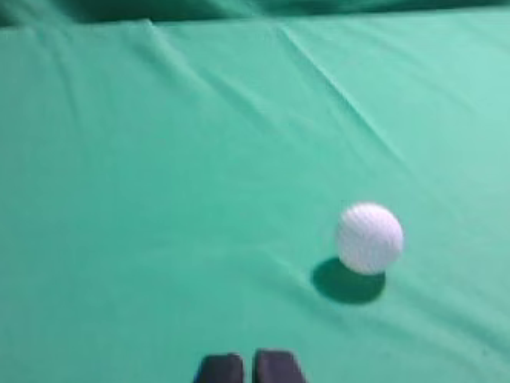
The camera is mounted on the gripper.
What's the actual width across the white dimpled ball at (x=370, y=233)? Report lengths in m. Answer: Somewhere near 0.037 m.
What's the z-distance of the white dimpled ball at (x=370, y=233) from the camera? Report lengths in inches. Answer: Approximately 16.4 in.
